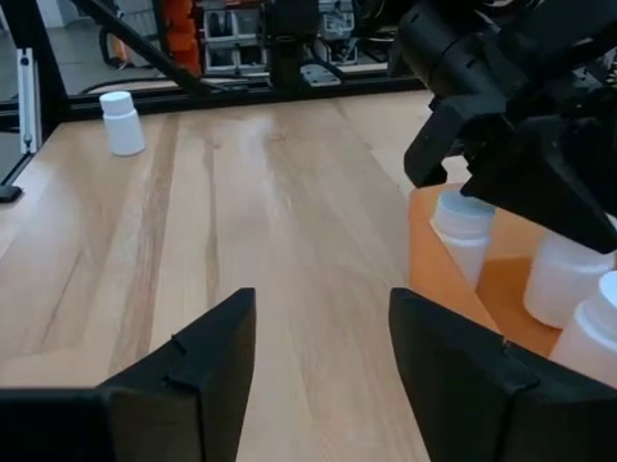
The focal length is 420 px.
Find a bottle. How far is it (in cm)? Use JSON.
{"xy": [463, 213], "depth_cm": 24.7}
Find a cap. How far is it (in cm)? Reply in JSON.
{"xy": [117, 102], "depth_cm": 48.4}
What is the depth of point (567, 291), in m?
0.245
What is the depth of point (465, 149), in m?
0.234
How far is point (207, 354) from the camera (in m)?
0.068
